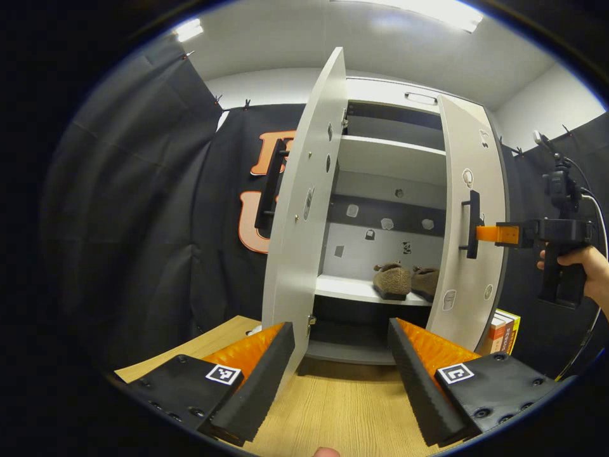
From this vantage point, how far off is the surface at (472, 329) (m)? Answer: The depth is 0.323 meters.
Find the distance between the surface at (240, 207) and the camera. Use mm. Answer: Roughly 1044 millimeters.
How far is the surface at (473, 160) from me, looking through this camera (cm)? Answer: Around 33.2 centimeters.
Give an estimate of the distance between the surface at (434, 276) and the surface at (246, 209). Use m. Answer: Straight line: 0.900 meters.
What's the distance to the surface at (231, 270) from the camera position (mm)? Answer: Its depth is about 1046 millimeters.
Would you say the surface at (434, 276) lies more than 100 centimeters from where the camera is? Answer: no
